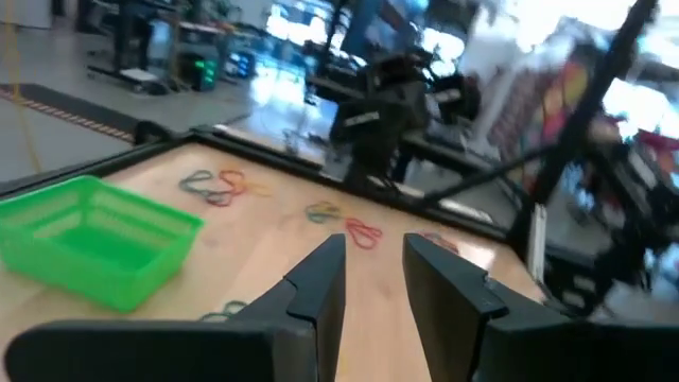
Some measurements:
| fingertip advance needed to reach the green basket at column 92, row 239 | 23 centimetres |
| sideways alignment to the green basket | 28 centimetres to the left |
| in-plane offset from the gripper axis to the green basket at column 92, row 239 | 28 centimetres to the left, 12 centimetres down |
